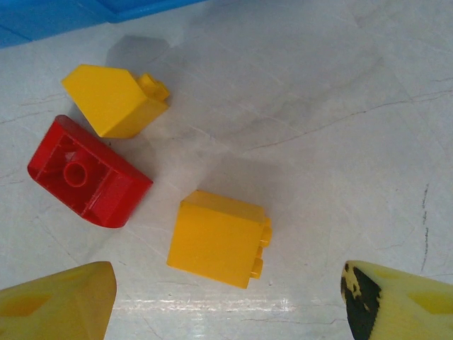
Input: Which way should the wrist camera pan, left or right, to bring the blue bin at (27, 20) to the middle of the image?
A: right B: left
Output: B
Input: Want the blue bin at (27, 20) farther from the image centre? Push it from which side, left or right?
A: right B: left
Output: A
